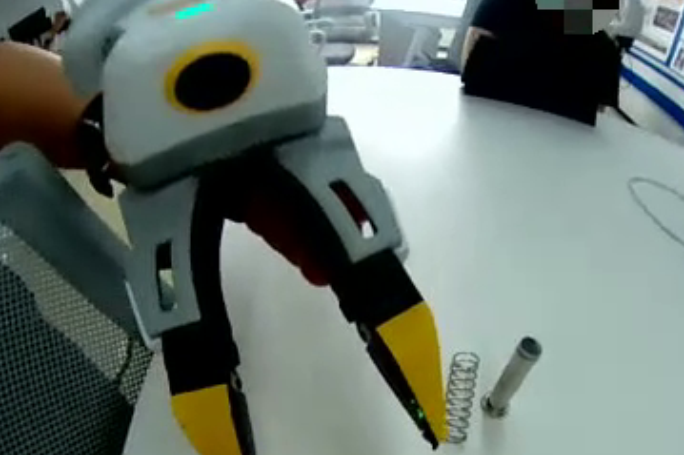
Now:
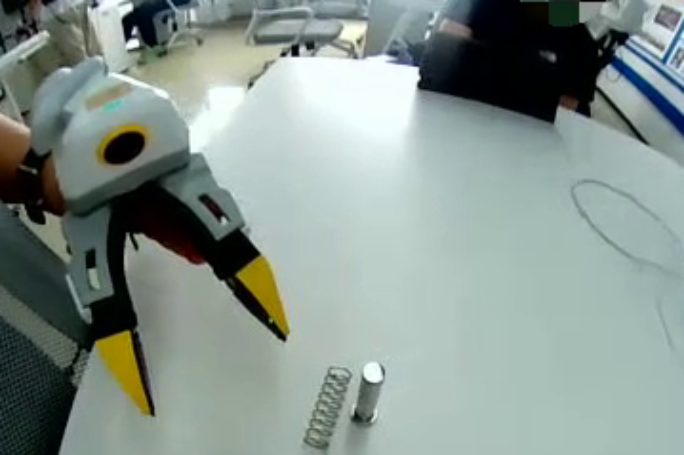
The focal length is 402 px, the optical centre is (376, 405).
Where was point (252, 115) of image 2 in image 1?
hidden
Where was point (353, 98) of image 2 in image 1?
[404, 102]
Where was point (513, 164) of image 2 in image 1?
[572, 163]
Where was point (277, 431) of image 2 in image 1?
[401, 426]
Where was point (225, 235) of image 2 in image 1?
moved
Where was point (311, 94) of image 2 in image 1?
[361, 99]
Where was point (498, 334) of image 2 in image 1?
[603, 321]
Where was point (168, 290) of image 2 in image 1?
[248, 279]
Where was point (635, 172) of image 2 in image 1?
[675, 170]
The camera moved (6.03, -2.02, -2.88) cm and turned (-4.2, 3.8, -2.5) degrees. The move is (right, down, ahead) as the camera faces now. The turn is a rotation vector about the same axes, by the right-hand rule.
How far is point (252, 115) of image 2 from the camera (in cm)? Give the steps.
In image 1: hidden, so can't triangulate
Estimated depth: about 39.0 cm
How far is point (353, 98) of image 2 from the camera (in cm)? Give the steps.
In image 1: (404, 102)
Lens distortion: too large to triangulate
Estimated depth: about 43.0 cm
